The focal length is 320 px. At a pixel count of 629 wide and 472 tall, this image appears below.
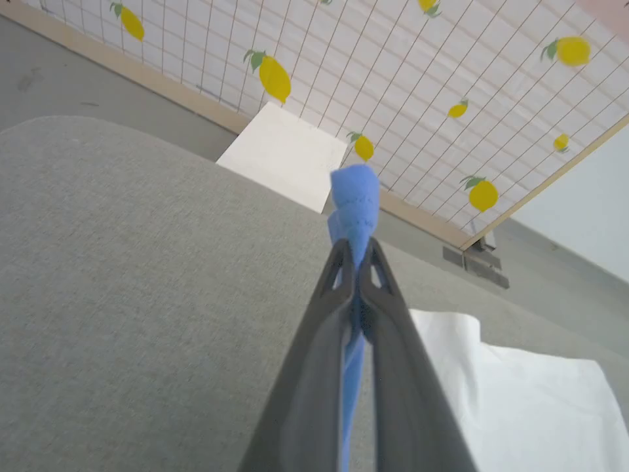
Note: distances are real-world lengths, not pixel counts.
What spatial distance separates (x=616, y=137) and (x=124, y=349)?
3.734 feet

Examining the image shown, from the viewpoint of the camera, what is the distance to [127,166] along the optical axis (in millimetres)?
305

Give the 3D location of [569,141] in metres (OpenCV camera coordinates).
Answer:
(0.561, -0.209, 0.645)

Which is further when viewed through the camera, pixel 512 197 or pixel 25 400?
pixel 512 197

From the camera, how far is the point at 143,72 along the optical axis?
2.727ft

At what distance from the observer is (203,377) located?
0.732ft

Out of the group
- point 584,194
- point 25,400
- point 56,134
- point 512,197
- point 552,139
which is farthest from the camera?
point 584,194

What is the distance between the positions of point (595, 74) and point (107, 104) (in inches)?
42.40

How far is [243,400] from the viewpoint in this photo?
0.223m

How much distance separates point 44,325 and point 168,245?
0.092 metres

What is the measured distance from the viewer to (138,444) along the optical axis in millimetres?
192

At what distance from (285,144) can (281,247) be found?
477 mm

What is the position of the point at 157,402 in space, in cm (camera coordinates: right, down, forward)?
(-9.6, 10.2, 20.7)

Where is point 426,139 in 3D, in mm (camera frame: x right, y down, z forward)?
(266, -233, 743)

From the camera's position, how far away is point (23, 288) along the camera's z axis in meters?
0.219

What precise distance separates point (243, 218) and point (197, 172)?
0.069 meters

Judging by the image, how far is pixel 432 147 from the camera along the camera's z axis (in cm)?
75.5

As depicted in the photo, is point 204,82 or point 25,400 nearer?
point 25,400

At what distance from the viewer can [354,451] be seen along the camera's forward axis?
8.74 inches

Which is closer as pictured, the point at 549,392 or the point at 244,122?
the point at 549,392

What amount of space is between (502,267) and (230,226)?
3.238 feet

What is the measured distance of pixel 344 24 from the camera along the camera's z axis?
2.015 ft

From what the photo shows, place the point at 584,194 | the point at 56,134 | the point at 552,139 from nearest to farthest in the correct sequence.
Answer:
the point at 56,134, the point at 552,139, the point at 584,194
